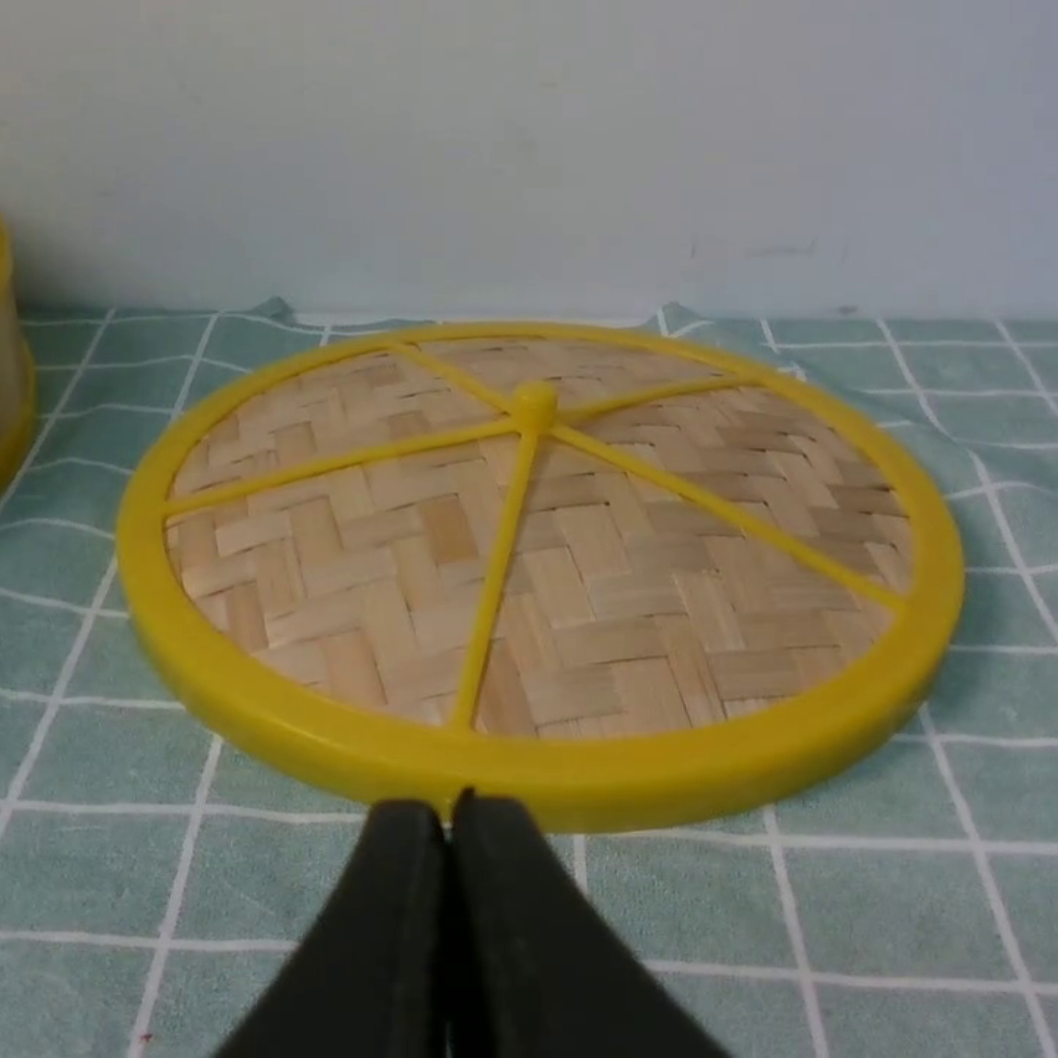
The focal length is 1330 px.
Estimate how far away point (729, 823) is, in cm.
32.7
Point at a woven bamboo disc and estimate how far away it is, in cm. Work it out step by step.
Location: (554, 545)
Edge pixels: (122, 516), (951, 626)
Apparent size = √((951 - 122)² + (626 - 516)²) = 836 px
True size ≈ 24.4 cm
Depth = focal length × true size / apparent size = 1330 × 24.4 / 836 = 38.8 cm
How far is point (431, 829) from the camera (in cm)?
10.7
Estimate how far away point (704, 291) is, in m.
0.578
